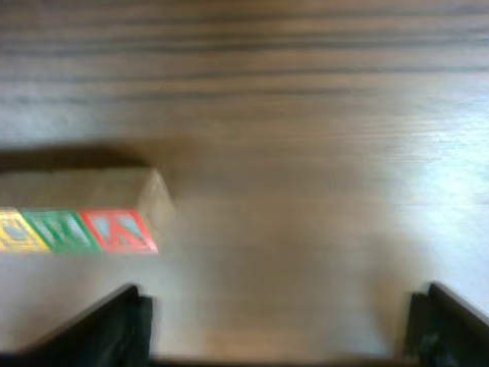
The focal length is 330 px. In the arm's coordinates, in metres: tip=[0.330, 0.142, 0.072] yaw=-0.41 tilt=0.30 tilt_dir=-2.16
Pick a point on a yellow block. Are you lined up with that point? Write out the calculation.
Yellow block: pixel (2, 224)
Where the gripper would land: (271, 144)
Offset right in the picture ~ -0.132 m
Offset up in the picture ~ -0.035 m
Picture right, in the arm's axes = (cos(yaw), sin(yaw)) = (cos(-0.41), sin(-0.41)) = (0.917, -0.399)
Picture up, in the arm's axes = (-sin(yaw), cos(yaw)) = (0.399, 0.917)
Move = offset right * picture right + offset up * picture up = -0.132 * (0.917, -0.399) + (-0.035) * (0.399, 0.917) = (-0.135, 0.021) m
New position = tip + move = (0.330, 0.142) + (-0.135, 0.021) = (0.195, 0.163) m
Length of the move = sqrt((-0.135)**2 + 0.021**2) = 0.137 m
Lined up (within 0.02 m)? 0.137 >= 0.02, so no
